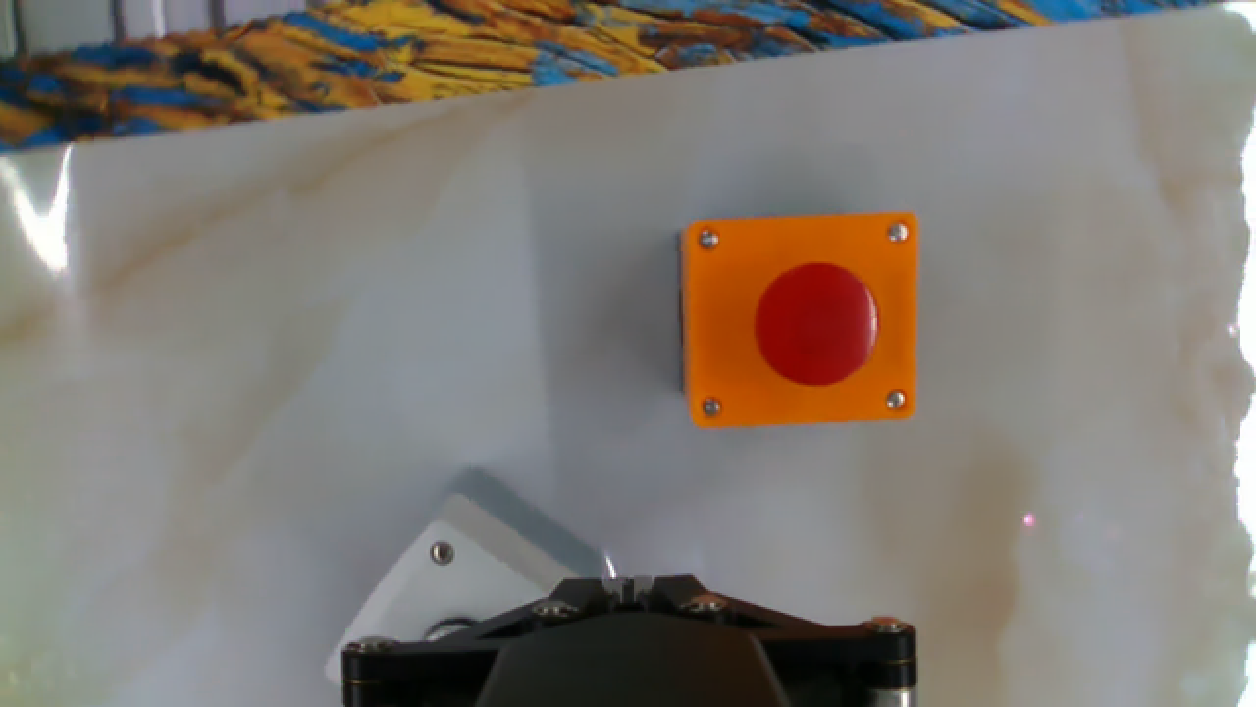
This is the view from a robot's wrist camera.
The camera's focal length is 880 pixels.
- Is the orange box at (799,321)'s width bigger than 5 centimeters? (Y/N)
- Y
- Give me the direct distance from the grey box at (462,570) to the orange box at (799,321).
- My estimate is 14.2 centimeters.
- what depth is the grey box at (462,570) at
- The camera is 30.5 centimeters from the grey box at (462,570).
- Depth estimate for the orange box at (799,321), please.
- Maybe 28.5 centimeters.
